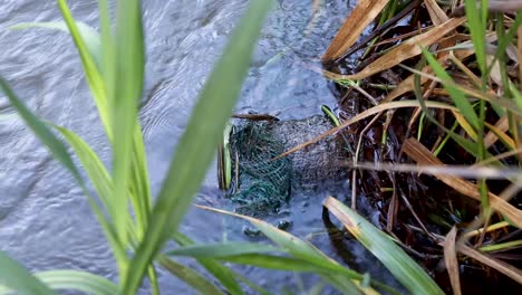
Input: What's the z-distance of the green fishing net at pixel column 259, row 169 from the camera? Roughly is fine. Tell me briefly.
Output: I'd estimate 2.5 metres.
Input: Estimate depth: the dried brown leaf at pixel column 364, row 116. Roughly is fine. Tell me briefly.
Output: About 2.2 metres.
Input: Work out how far the green grass blade at pixel column 139, row 183 is from the camera's viewpoint. Roughly is fine. Tell me briefly.
Output: About 1.8 metres from the camera.
Input: distance from camera to the wooden branch in water at pixel column 255, row 116? Roughly is fine. Tell me briefly.
Output: It's roughly 2.6 metres from the lens.
Input: How far does the camera sit from the spot at column 433, row 247? Roughly is fine. Tell me briefly.
Output: Roughly 2.3 metres from the viewpoint.
Input: Which one's further back, the spot at column 176, row 0 or the spot at column 411, row 181? Tell me briefly.
Output: The spot at column 176, row 0, it's more distant.
